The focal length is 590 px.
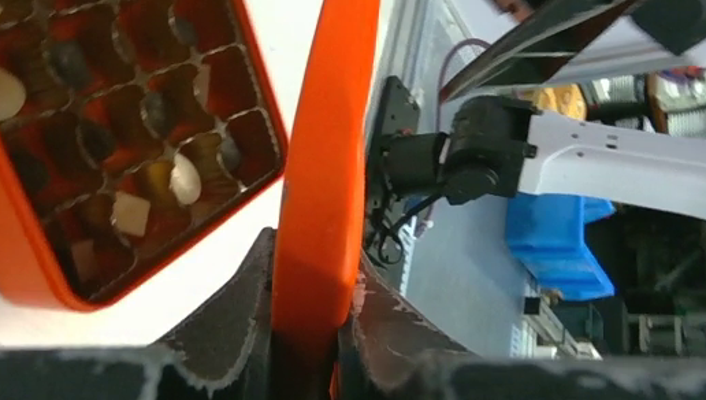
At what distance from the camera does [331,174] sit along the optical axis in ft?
0.297

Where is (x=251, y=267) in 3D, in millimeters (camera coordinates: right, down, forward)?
(-19, 13, 111)

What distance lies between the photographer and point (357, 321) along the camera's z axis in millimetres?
86

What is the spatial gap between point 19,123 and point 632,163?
0.439 meters

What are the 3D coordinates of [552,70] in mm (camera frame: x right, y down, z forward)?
(99, -65, 298)

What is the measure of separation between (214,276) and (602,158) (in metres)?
0.320

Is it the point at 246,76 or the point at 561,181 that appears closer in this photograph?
the point at 246,76

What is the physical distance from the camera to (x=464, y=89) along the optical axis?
0.873 feet

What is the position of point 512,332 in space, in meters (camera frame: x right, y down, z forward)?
(0.235, 0.194, 0.913)

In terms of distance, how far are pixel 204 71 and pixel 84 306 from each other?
6.36 inches

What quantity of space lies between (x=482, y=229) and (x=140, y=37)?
61.0 centimetres

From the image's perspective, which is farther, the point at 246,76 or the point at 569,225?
the point at 569,225

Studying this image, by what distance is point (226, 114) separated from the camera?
372mm

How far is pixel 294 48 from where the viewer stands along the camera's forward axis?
0.498 m

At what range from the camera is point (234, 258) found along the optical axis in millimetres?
426

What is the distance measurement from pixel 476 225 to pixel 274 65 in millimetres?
441

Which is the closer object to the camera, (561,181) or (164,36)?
(164,36)

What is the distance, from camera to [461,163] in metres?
0.527

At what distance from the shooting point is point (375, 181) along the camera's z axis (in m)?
0.587

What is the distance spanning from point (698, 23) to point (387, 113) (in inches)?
12.44

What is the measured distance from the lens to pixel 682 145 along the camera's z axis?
49.4cm

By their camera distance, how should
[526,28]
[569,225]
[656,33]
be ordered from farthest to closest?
[569,225], [656,33], [526,28]

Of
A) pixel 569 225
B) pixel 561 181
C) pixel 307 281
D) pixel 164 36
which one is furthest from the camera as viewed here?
pixel 569 225
